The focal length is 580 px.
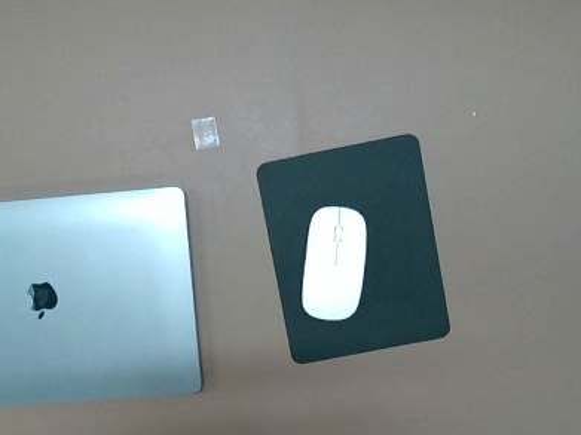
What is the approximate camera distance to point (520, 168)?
600 millimetres

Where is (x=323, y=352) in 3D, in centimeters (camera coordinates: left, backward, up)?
(-3.3, -58.5, -13.9)

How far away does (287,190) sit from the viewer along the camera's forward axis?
585mm

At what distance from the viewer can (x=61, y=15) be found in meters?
0.575

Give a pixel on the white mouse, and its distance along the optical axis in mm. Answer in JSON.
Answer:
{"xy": [336, 262], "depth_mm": 587}

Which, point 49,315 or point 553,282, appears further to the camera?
point 553,282

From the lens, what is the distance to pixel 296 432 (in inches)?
22.94

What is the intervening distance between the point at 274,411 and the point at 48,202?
0.314 m

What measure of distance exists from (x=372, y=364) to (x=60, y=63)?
439 millimetres

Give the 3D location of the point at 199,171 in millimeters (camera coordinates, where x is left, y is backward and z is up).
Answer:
(92, -581, 46)

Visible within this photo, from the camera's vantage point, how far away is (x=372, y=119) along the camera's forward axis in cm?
59.1

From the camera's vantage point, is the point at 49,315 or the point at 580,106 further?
the point at 580,106

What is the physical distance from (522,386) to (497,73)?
314mm

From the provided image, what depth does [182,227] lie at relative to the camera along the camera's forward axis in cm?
56.8

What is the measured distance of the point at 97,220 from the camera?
1.848 feet

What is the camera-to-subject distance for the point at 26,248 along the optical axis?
0.558 metres

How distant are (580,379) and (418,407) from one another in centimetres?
16.6

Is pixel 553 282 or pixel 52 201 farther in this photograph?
pixel 553 282

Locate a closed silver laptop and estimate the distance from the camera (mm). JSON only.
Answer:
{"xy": [48, 297], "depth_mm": 558}
